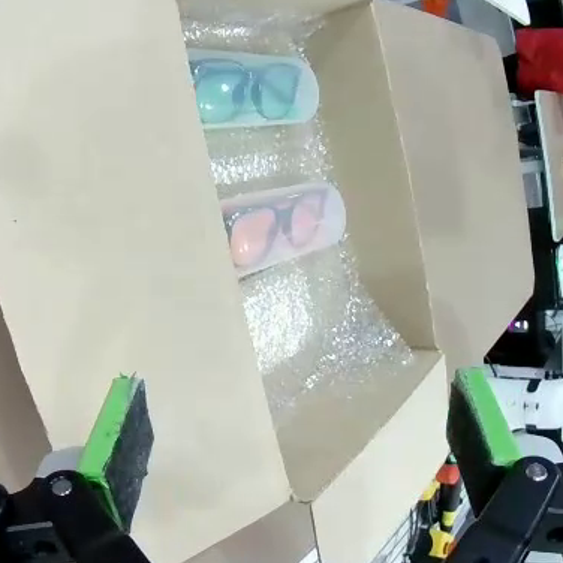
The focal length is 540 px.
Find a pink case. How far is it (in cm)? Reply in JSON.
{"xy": [282, 223], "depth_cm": 49.8}
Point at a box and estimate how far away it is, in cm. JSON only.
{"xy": [68, 214], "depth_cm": 24.8}
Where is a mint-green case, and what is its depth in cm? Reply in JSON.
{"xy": [250, 87], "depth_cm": 45.5}
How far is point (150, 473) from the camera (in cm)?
26.3
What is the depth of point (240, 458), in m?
0.30
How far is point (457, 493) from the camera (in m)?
1.04
